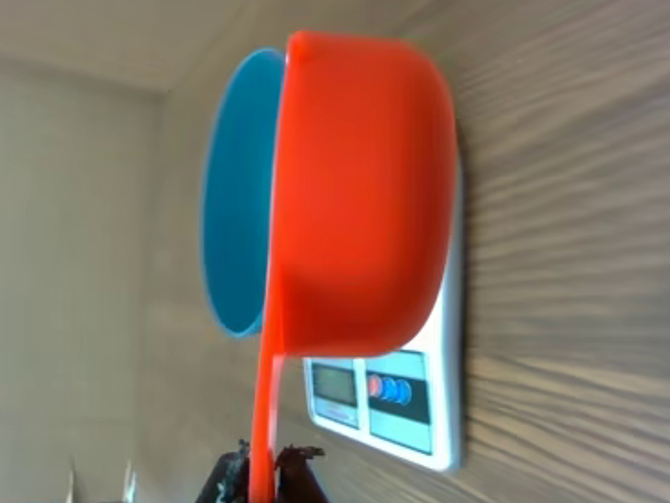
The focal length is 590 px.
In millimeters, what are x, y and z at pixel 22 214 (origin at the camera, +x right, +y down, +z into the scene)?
(-547, -66, 989)

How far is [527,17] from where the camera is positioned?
312 mm

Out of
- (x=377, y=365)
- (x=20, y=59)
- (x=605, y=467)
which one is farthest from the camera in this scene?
(x=20, y=59)

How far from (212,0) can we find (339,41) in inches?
27.41

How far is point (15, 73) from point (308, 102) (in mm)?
1071

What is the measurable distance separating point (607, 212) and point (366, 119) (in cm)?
19.6

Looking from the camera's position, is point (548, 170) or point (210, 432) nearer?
point (548, 170)

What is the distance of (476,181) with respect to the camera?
1.087ft

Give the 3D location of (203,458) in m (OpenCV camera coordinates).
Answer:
(-0.162, 0.254, 0.706)

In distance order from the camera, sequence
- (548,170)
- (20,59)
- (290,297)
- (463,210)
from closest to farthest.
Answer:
(290,297) → (548,170) → (463,210) → (20,59)

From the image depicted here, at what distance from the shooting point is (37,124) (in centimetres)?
99.6

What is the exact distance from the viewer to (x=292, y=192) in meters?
0.091

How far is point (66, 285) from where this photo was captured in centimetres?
102.8

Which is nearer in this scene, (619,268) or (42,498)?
(619,268)

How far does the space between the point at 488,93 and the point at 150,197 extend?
88.2 centimetres

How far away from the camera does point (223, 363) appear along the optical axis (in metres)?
0.666

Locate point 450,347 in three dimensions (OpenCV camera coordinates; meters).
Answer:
(0.060, 0.050, 0.315)

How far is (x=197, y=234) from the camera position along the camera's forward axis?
0.805 meters

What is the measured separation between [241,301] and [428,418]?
14.6cm

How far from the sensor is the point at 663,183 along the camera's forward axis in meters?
0.240

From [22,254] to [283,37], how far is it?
0.667m

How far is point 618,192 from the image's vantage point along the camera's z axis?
0.256m

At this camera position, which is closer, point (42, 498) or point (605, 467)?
point (605, 467)
